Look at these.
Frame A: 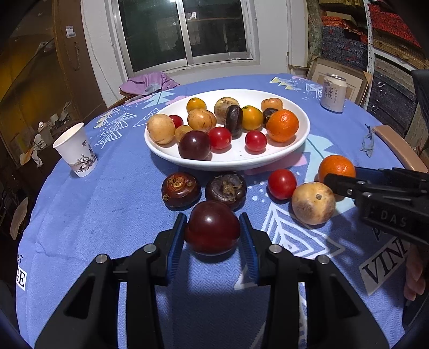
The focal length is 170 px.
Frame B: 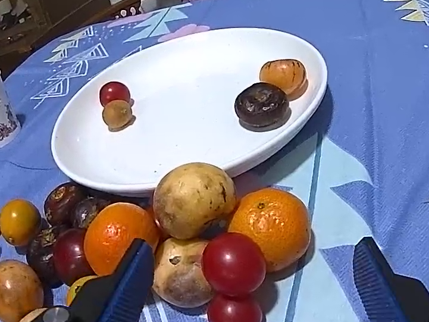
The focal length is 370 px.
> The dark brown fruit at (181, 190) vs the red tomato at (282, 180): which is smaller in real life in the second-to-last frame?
The red tomato
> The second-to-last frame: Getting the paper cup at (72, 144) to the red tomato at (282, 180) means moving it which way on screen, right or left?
Right
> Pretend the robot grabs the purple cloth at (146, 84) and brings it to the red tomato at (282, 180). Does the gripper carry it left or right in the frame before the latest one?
Right
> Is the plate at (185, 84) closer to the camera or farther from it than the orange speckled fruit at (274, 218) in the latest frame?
Farther
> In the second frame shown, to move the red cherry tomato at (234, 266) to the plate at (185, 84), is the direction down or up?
Up
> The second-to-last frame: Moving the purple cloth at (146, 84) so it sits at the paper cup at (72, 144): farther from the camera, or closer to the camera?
Closer
